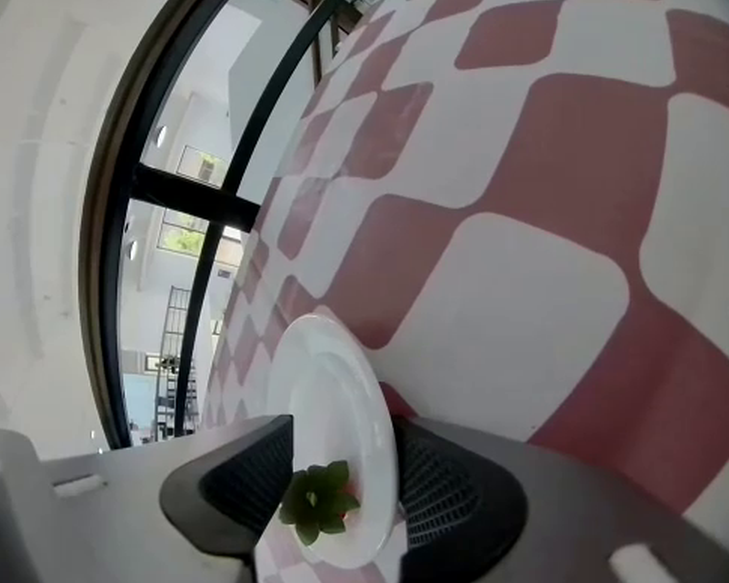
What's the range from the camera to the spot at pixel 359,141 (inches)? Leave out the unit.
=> 6.6
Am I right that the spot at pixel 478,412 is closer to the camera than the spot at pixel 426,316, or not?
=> yes
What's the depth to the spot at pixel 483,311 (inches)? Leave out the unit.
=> 3.4
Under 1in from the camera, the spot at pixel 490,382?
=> no
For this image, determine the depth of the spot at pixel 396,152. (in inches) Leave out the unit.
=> 5.4
